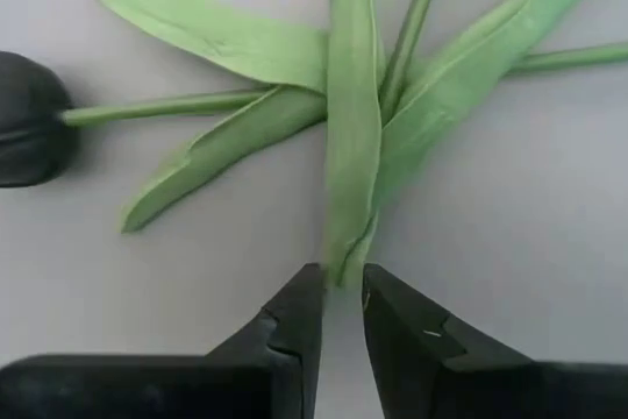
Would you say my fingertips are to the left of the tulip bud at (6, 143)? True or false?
false
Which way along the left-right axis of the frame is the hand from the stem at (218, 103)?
right
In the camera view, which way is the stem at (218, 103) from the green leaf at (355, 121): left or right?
left
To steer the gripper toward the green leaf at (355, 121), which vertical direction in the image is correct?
up
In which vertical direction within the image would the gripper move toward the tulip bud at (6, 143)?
up
